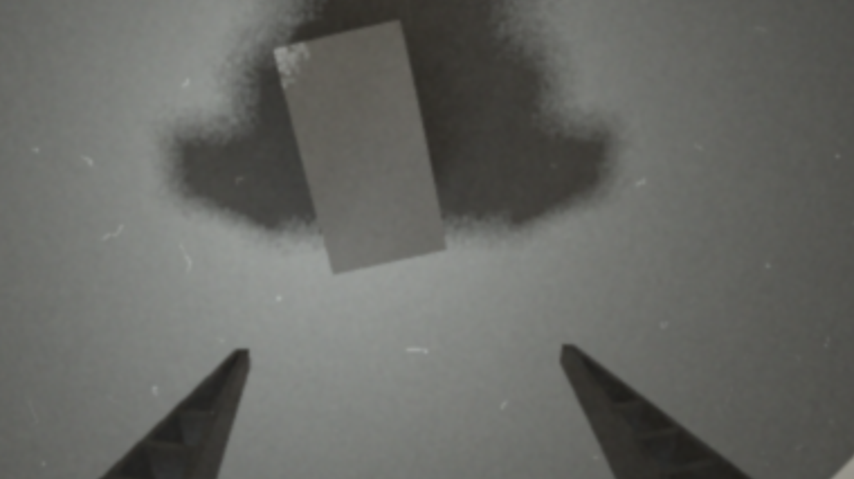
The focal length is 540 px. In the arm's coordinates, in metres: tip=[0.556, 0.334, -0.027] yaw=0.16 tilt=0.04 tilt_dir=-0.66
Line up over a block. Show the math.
Block: at (362, 147)
Where the gripper would land: (389, 253)
Error right in the picture ≈ -0.011 m
Error up in the picture ≈ 0.045 m
Picture right, in the arm's axes = (cos(yaw), sin(yaw)) = (cos(0.16), sin(0.16)) = (0.987, 0.159)
Picture up, in the arm's axes = (-sin(yaw), cos(yaw)) = (-0.159, 0.987)
Move = error right · picture right + error up · picture up = -0.011 · (0.987, 0.159) + 0.045 · (-0.159, 0.987) = (-0.018, 0.043) m
New position = tip + move = (0.556, 0.334) + (-0.018, 0.043) = (0.538, 0.377) m
Distance to move = √((-0.018)² + 0.043²) = 0.047 m
Lined up already (within 0.02 m)? 0.047 ≥ 0.02, so no
